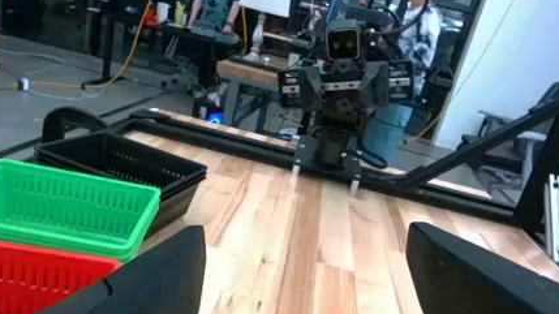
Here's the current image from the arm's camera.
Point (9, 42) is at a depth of 192 inches.
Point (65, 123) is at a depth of 26 inches.
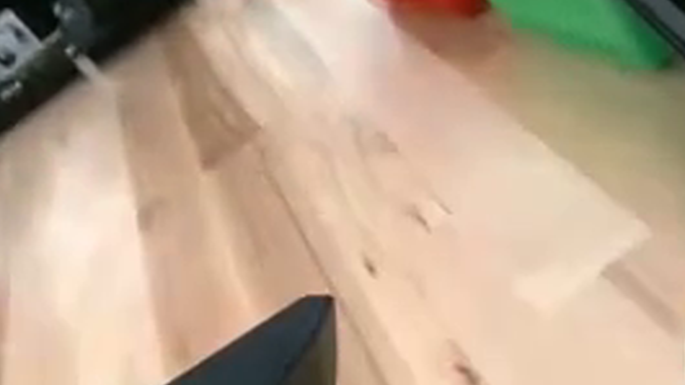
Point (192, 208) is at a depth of 18 inches.
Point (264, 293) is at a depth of 14 inches.
